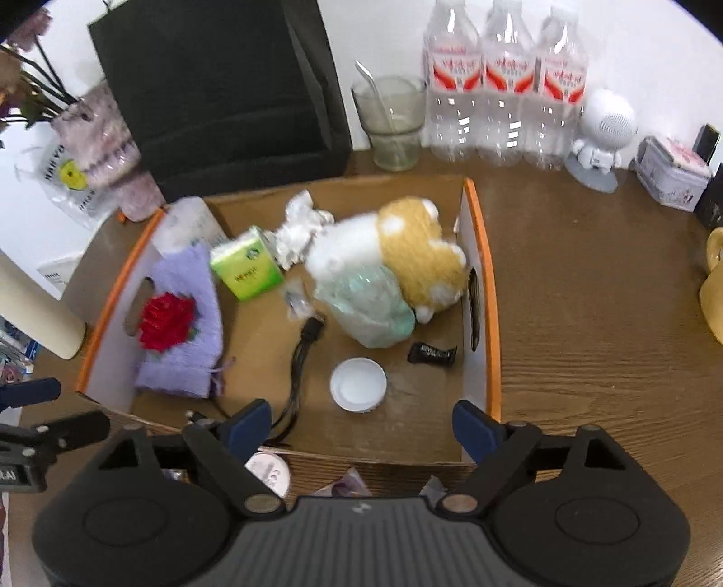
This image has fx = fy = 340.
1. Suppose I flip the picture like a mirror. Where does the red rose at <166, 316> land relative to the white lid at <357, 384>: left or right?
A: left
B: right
B: right
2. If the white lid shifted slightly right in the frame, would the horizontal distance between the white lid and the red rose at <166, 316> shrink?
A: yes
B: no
B: no
